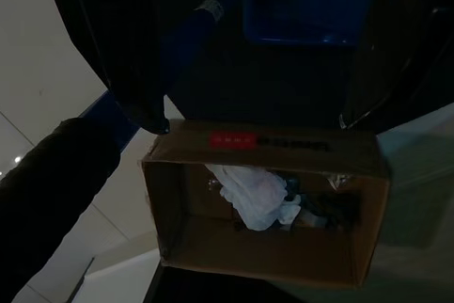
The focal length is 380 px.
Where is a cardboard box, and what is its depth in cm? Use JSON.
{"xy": [199, 237], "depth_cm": 84.1}
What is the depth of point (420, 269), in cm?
88.0
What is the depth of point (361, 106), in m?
0.098
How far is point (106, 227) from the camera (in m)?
0.999
